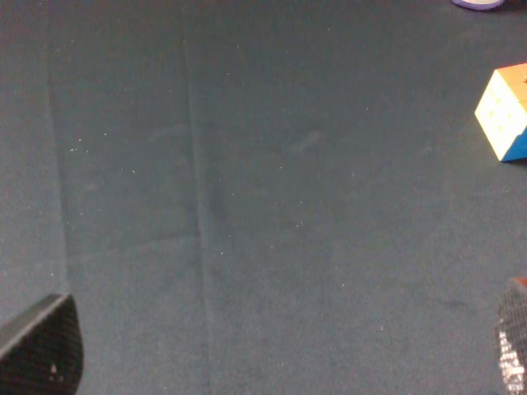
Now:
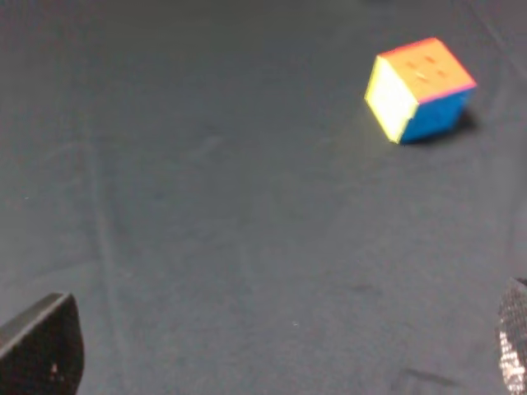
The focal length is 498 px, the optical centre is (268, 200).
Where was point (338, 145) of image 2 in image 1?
[441, 156]
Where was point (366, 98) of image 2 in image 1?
[475, 111]
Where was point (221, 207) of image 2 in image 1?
[316, 203]
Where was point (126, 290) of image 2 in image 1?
[219, 269]
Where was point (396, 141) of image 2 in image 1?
[503, 158]
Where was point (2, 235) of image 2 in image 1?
[110, 201]
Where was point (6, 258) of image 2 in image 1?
[112, 223]
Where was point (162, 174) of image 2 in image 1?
[262, 163]
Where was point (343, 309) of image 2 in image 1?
[432, 321]
